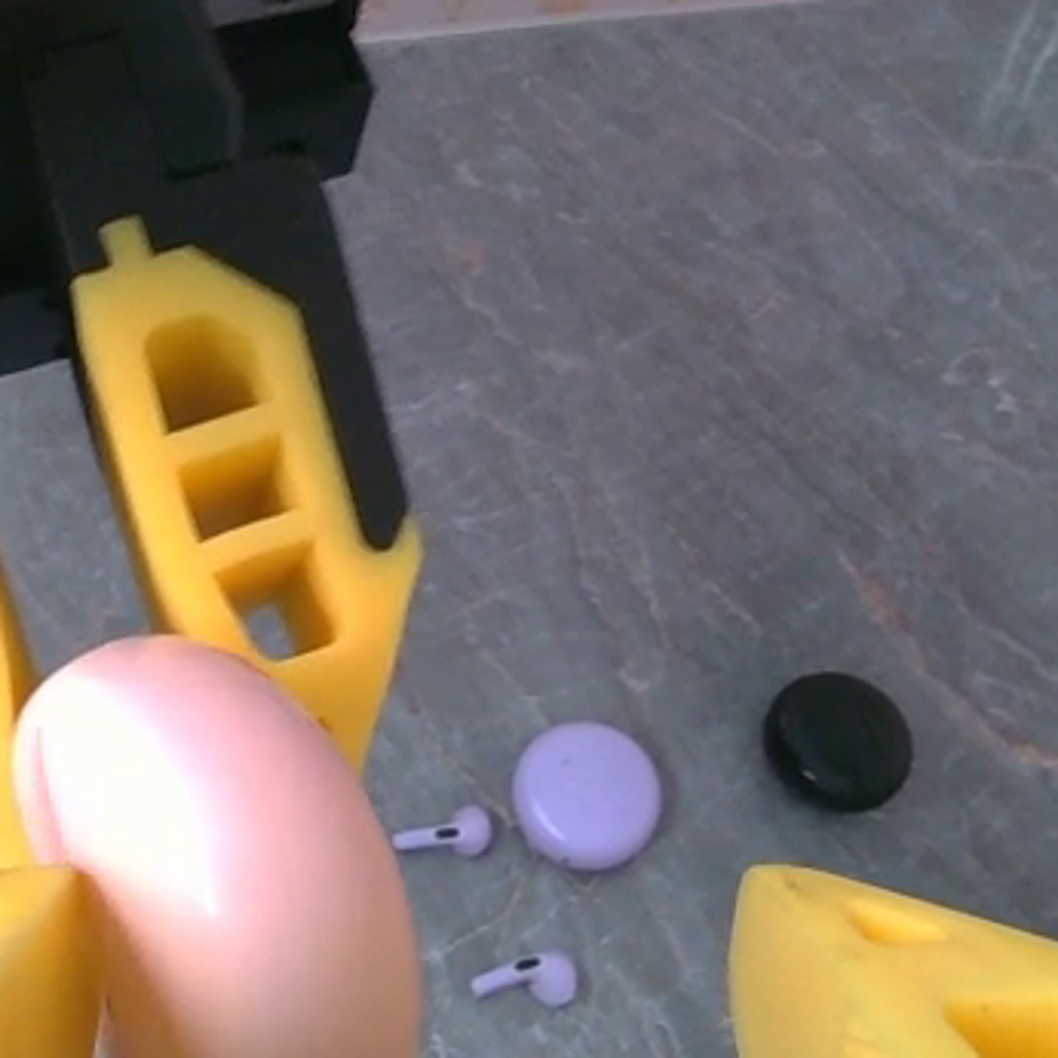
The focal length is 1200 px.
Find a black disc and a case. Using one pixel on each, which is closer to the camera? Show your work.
Black disc: at (835, 740), depth ≈ 40.3 cm
Case: at (225, 946), depth ≈ 8.1 cm
Compare the depths: 8.1 < 40.3
Answer: case
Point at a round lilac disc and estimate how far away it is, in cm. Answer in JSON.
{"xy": [590, 792], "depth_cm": 39.5}
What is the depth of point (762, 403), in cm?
51.6
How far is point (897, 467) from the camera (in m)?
0.49
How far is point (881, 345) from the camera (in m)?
0.54
